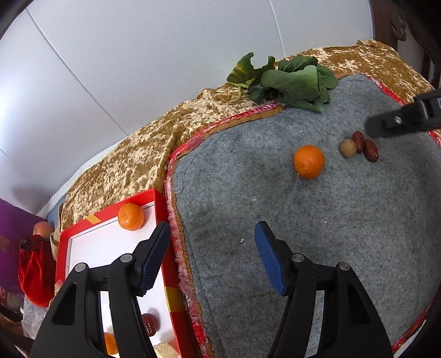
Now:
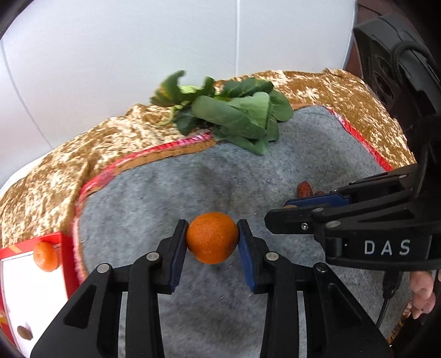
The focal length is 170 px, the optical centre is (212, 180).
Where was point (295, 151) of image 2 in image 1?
[345, 110]
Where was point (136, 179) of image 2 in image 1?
[224, 139]
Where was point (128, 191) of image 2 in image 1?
[219, 148]
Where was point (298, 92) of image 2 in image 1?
[339, 65]
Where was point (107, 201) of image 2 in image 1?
[201, 157]
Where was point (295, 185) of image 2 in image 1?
[349, 135]
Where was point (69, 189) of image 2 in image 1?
[156, 159]
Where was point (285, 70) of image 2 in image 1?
[324, 47]
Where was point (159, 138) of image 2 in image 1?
[235, 111]
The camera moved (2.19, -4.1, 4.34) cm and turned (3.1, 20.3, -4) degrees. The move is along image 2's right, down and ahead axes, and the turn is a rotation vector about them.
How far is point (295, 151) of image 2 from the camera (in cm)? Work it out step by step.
Same point in image 1: (345, 110)
Lens distortion: too large to triangulate
Estimated depth ≈ 18.0 cm
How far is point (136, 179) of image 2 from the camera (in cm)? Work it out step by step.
Same point in image 1: (224, 139)
Lens distortion: too large to triangulate
Estimated depth ≈ 16.0 cm
